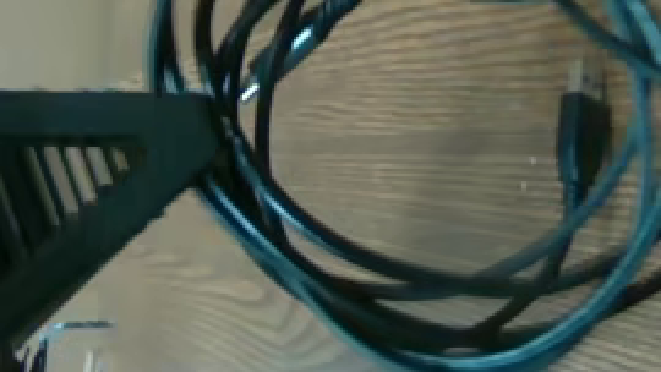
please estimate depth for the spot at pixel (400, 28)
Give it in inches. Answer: 14.5 inches
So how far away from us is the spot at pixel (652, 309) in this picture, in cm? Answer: 24.4 centimetres
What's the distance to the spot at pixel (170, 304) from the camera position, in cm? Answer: 68.2 centimetres
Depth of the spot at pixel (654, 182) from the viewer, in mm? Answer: 239 millimetres
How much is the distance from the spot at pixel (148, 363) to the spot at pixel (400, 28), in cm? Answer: 47.7 centimetres
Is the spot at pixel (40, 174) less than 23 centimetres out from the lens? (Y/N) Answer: Y
